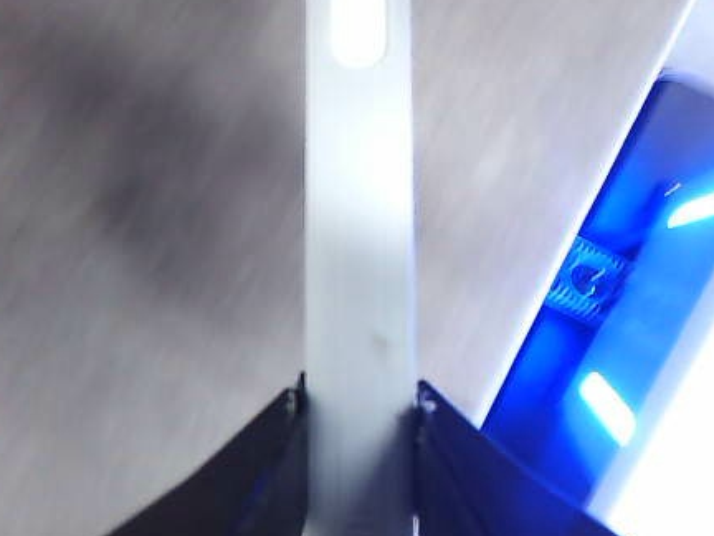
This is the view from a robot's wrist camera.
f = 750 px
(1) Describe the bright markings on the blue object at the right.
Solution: White, glare-like streaks
(2) For this image, determine the depth of the surface at (630,20). I need it in mm. Tell me briefly.
Solution: Roughly 229 mm.
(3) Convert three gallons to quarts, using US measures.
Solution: 12 quarts
(4) How far is the surface at (50,278) from where the picture was taken? I need it in mm. Tell me briefly.
Solution: Close to 243 mm.
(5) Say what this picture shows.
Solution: A blurry close-up shows a pale vertical bar between dark gripper parts, over a greyish-brown surface with a shiny blue object on the right.
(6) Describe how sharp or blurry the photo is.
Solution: Blurry overall
(7) From this vantage point, how far off is the point @ (362,288)? I need it in mm. Answer in a sentence.
Solution: It's about 118 mm away.
